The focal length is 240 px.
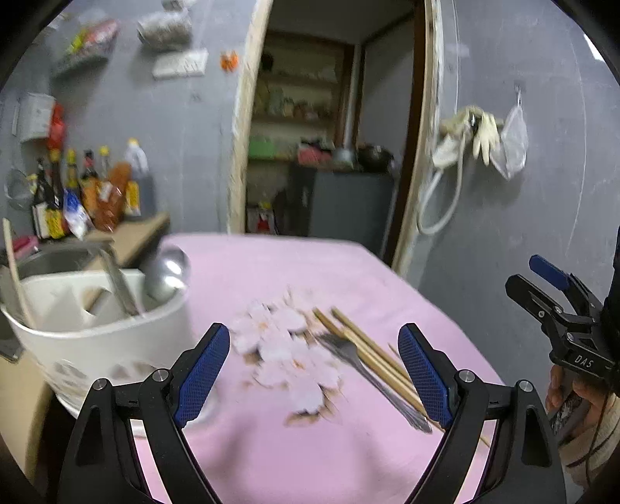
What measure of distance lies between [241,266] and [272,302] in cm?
11.2

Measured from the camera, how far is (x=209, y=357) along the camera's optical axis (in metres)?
0.085

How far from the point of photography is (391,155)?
1218 millimetres

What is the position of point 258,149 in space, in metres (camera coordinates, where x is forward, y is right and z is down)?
(1.676, -0.414, -0.876)

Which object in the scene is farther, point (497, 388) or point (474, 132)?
point (474, 132)

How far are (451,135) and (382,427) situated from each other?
3.076 feet

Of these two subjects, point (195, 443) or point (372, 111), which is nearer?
point (195, 443)

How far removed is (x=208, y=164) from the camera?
2.120 feet

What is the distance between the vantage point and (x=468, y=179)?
0.744 metres

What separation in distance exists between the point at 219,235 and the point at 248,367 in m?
0.359

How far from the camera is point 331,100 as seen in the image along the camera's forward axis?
1.765 meters

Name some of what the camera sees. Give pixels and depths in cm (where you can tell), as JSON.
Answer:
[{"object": "metal ladle", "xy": [167, 271], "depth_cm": 13.5}, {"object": "metal fork", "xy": [372, 382], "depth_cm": 22.5}, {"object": "white utensil holder", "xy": [97, 333]}, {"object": "pink cloth", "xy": [271, 446], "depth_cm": 14.8}]

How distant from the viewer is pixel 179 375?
0.219ft

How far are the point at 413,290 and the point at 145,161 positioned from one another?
756 mm

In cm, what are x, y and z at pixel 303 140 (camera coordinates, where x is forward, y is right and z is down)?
(185.3, -6.3, -104.1)

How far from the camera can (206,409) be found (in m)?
0.153

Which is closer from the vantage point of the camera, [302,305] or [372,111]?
[302,305]

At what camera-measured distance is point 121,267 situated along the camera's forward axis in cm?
35.8
